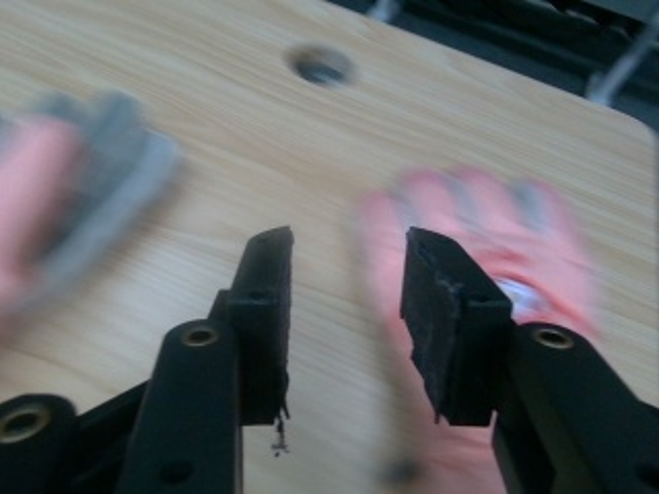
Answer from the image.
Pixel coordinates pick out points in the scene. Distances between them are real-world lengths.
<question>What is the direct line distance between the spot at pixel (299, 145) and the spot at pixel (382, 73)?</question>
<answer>10.4 centimeters</answer>
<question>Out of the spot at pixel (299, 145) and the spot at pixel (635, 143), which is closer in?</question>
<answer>the spot at pixel (299, 145)</answer>
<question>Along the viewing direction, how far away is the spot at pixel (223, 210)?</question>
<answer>24.0 centimeters</answer>
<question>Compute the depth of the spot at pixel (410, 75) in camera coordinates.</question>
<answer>34.0 centimeters</answer>
